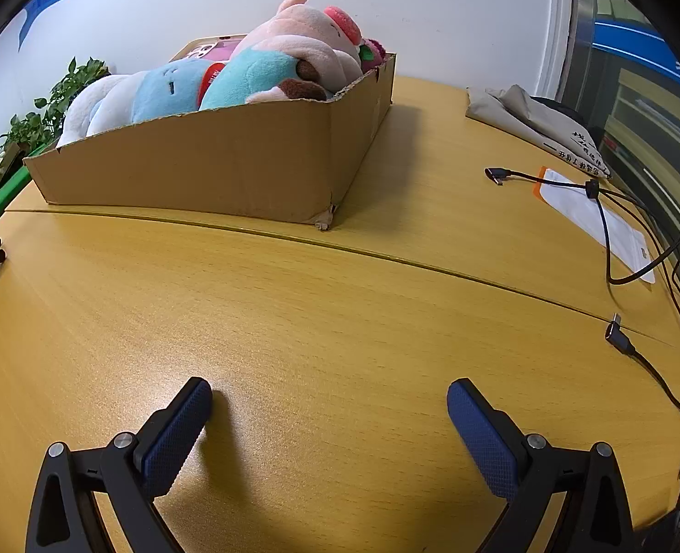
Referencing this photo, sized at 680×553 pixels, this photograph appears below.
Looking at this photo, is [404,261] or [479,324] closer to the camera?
[479,324]

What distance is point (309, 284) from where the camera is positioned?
15.2cm

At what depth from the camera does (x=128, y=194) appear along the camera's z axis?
18.6cm

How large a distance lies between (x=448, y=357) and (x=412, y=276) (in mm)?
52

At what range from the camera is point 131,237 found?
0.178 meters

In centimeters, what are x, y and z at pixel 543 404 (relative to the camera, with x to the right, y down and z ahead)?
(10.7, 6.3, 10.7)

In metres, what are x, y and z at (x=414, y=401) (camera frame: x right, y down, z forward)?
(0.033, 0.054, 0.112)

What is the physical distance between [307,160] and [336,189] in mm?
33

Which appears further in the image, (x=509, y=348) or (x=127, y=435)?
(x=509, y=348)

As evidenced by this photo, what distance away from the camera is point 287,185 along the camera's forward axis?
0.524 feet

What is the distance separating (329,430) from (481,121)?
515mm

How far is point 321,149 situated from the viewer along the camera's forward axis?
138mm

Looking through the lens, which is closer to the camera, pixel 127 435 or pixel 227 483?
pixel 127 435

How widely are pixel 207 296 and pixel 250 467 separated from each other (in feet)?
0.308

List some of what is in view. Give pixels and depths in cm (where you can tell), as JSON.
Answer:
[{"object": "grey bag", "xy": [536, 119], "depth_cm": 36.6}, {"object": "black cable", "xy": [619, 339]}, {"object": "cardboard box", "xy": [224, 165], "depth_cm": 15.3}, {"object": "plush toys", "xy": [260, 73]}]

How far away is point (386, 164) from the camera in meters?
0.247

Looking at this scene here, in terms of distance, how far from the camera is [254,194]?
0.169 meters

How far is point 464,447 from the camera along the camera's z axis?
9.7 centimetres
